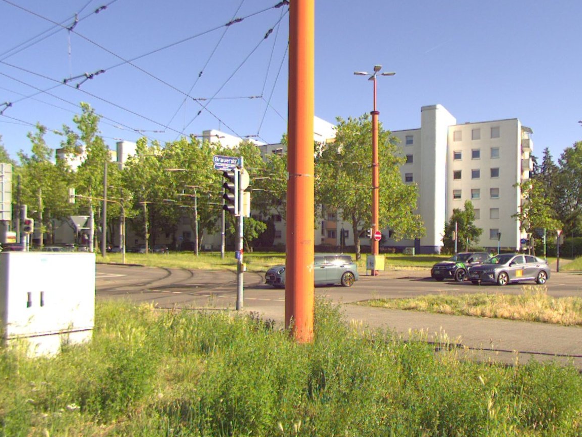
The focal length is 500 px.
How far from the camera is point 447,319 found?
10.2 metres

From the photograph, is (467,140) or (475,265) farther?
(467,140)

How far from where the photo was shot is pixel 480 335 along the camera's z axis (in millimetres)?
8334

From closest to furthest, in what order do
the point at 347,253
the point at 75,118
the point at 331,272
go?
the point at 331,272, the point at 75,118, the point at 347,253

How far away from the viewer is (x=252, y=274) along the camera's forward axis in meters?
28.3

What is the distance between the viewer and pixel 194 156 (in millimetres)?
54583

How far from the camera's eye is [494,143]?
69.3 meters

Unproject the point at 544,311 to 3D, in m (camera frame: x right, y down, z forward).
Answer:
(5.63, 1.97, 10.61)

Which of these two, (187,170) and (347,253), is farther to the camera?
(347,253)

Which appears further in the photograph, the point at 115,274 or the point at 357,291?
the point at 115,274

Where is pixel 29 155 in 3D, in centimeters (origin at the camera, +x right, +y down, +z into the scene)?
(-2621, -607, 5267)

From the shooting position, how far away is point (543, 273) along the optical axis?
2374 cm

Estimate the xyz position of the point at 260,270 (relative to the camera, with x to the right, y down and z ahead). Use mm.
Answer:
(-1875, 3232, 32037)

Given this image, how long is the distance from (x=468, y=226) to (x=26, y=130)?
48612 millimetres

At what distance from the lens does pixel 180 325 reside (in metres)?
7.93

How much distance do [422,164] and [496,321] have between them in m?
62.9

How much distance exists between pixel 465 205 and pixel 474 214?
1174 centimetres

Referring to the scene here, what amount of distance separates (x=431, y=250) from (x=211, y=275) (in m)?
42.9

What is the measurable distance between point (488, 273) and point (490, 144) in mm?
52474

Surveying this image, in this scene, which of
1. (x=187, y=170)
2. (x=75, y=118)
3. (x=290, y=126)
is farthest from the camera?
(x=187, y=170)

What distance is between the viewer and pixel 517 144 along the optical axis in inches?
2780

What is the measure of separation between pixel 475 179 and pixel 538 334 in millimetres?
66270

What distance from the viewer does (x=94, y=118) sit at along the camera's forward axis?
4809 cm
